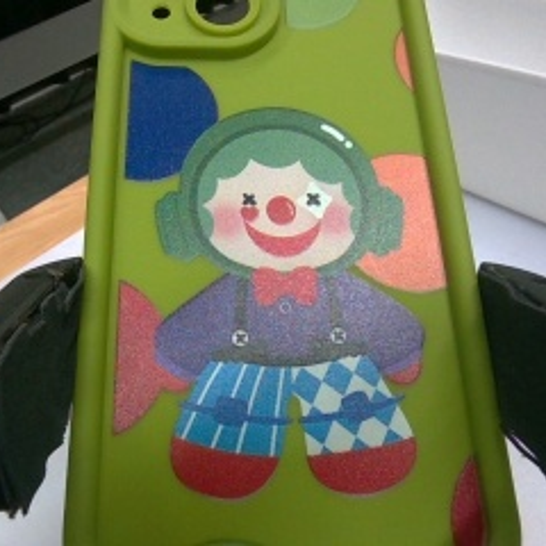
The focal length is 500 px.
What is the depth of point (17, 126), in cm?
192.6
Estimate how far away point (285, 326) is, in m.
0.084
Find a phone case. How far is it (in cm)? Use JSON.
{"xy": [283, 424], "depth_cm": 8.0}
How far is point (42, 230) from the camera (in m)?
0.424
